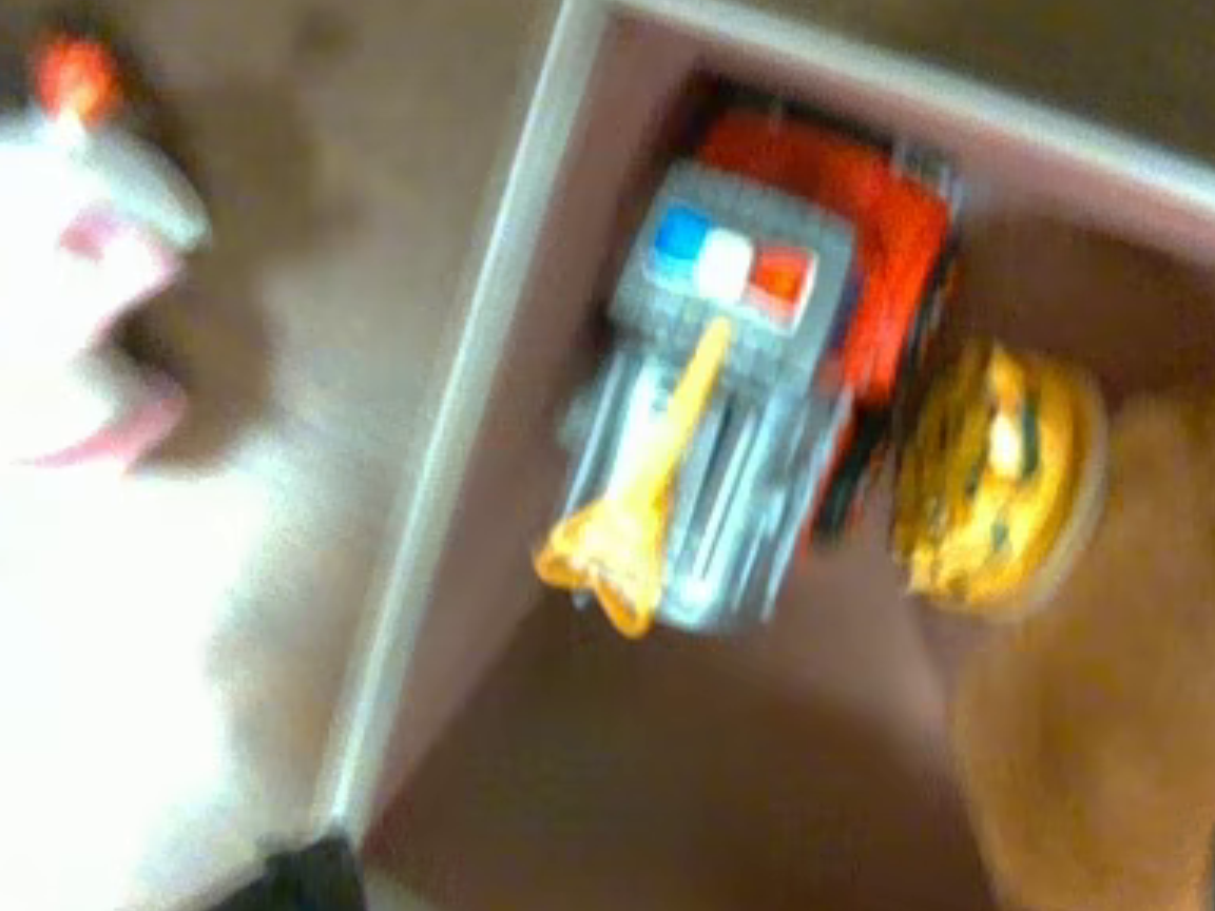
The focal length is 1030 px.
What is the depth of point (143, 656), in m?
0.33
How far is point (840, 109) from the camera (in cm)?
18.9
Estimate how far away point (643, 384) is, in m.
0.19
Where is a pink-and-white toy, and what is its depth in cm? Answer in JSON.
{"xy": [61, 207], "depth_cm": 25.9}
